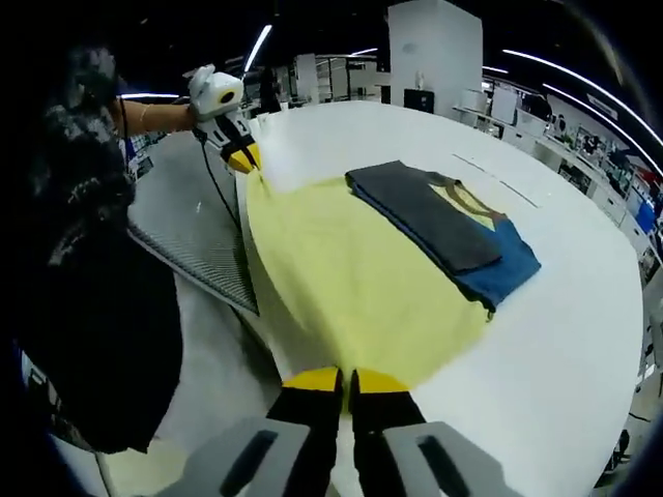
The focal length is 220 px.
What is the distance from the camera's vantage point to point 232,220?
0.336 meters

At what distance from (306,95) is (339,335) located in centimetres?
657.9

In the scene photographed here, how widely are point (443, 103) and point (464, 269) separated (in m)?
2.848

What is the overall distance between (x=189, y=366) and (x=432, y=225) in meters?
0.339

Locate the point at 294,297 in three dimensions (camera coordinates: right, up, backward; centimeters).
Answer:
(-3.6, -2.3, -16.2)

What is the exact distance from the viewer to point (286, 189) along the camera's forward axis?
0.381 metres

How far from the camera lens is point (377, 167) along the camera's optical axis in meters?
0.406

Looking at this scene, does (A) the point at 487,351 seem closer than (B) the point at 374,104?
Yes

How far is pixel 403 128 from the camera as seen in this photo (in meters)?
0.699

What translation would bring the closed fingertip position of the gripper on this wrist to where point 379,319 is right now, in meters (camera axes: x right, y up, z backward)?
(0.022, 0.008, -0.061)

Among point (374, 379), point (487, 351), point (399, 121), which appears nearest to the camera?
point (374, 379)

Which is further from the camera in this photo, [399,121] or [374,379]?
[399,121]

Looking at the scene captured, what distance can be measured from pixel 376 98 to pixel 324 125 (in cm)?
555.6

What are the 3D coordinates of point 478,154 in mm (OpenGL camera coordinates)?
(430, 355, -527)

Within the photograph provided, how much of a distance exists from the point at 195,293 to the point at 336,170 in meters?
0.353

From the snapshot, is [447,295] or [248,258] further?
[248,258]

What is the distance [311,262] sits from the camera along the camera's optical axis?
236 millimetres

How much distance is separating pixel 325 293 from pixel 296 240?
0.278 ft

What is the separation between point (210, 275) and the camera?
196mm

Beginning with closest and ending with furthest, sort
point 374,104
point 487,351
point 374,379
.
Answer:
1. point 374,379
2. point 487,351
3. point 374,104

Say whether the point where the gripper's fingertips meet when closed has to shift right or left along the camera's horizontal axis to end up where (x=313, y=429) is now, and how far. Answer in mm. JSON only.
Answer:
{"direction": "left", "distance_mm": 21}

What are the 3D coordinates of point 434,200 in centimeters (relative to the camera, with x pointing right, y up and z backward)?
(15.1, 10.9, -32.4)

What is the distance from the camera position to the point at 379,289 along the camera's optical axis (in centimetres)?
21.2

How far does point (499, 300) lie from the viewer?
19.7 cm

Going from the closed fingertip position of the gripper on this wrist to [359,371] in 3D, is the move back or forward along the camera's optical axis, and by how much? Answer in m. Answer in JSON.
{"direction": "back", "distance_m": 0.025}

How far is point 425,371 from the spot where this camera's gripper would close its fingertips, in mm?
76

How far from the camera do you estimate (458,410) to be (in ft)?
0.441
